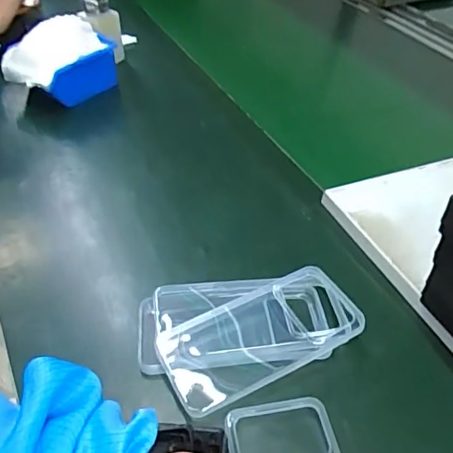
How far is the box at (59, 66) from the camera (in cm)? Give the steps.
Edge pixels: (0, 63), (116, 63)
Actual size ≈ 17.5 cm
Size in the image = 116 - 0 = 116 px
Focal length ≈ 500 px
Depth = focal length * actual size / size in the image = 500 * 17.5 / 116 = 75.4 cm
